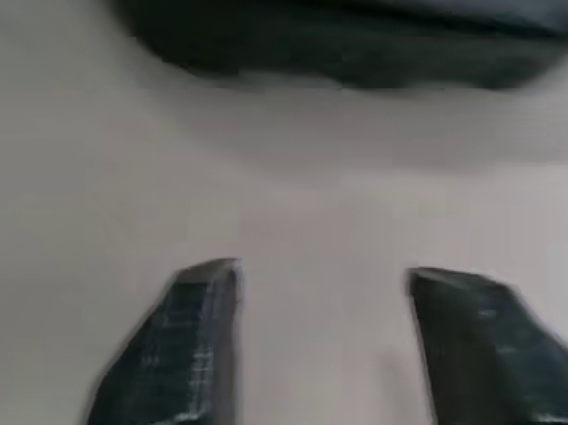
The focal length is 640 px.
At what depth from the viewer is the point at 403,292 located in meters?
0.123

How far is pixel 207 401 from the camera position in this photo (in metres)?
0.063

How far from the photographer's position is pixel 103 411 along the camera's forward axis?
0.210ft

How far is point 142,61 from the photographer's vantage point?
0.136 metres

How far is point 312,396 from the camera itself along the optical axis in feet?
0.308

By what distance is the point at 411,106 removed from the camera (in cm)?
16.0
